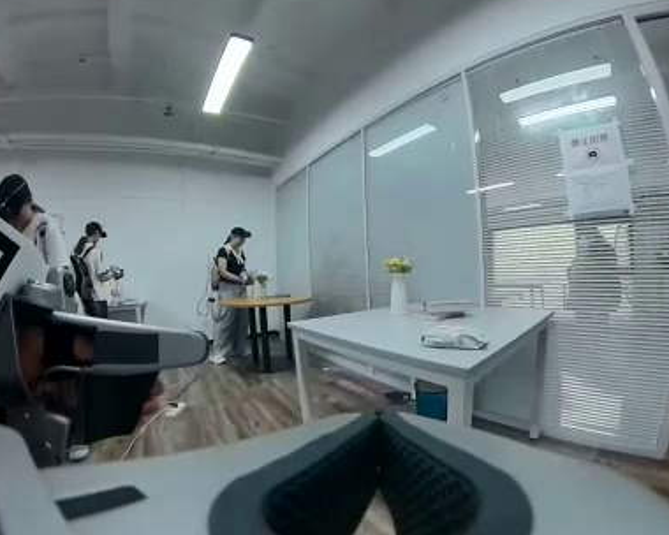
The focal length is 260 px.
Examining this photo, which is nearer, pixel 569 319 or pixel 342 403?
pixel 569 319

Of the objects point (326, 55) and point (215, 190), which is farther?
point (215, 190)

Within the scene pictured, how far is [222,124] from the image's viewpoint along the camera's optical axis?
3.902 metres

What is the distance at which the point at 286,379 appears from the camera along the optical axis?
100.86 inches

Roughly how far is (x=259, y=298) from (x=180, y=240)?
1.796 meters

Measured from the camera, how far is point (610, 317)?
86.7 centimetres

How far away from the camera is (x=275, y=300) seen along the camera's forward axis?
2.794 m

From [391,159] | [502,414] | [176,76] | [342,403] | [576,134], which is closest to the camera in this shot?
[576,134]

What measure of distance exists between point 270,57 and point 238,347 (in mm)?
3758

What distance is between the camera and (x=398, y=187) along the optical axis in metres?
2.103

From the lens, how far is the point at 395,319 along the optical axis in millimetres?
1306

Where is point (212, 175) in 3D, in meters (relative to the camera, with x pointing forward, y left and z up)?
(4.092, 1.973, 1.471)

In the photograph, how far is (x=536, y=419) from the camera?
1.088 m

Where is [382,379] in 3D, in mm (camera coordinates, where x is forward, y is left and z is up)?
(2273, -423, -1023)

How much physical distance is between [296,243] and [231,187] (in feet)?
5.241

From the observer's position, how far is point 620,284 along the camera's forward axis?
833 mm

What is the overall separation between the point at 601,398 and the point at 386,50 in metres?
3.277

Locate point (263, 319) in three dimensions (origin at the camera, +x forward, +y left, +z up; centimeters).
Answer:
(285.0, 77.8, -55.4)

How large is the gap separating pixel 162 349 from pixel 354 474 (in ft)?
0.475

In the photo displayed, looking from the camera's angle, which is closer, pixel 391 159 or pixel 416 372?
pixel 416 372

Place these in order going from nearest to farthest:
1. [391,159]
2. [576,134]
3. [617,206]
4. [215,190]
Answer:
[617,206]
[576,134]
[391,159]
[215,190]

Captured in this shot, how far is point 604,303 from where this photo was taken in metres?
0.894

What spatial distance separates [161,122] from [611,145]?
4899 millimetres
